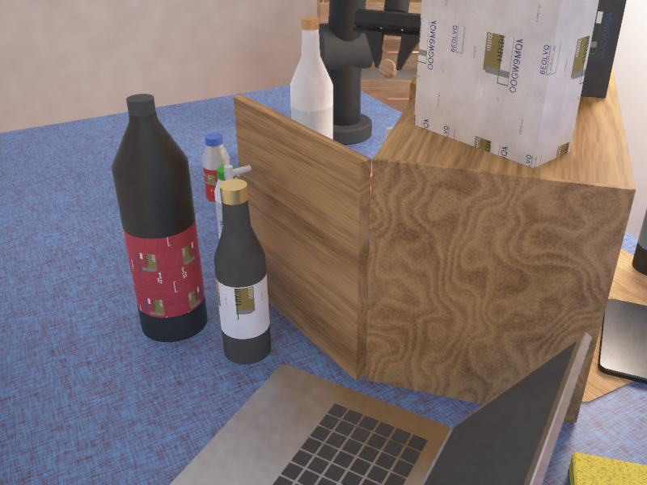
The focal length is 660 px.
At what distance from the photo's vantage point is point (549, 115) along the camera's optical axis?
600 mm

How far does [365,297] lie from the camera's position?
72.7 centimetres

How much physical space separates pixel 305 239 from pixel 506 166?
0.256m

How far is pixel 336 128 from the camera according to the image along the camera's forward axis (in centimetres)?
141.7

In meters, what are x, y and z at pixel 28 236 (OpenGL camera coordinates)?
(-0.490, 0.010, -1.095)

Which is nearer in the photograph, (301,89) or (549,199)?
(549,199)

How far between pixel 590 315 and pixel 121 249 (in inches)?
28.22

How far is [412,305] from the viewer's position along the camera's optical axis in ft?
2.332

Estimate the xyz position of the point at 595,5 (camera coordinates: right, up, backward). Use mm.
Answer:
(239, 208, -578)

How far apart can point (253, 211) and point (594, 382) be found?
0.469 m

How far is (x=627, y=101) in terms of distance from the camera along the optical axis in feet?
4.529

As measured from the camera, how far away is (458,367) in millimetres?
732

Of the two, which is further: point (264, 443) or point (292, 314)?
point (292, 314)

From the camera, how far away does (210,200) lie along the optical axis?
116.2 cm

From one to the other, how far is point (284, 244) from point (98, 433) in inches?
11.96

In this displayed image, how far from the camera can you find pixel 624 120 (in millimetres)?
1399

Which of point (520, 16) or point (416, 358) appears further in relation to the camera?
point (416, 358)
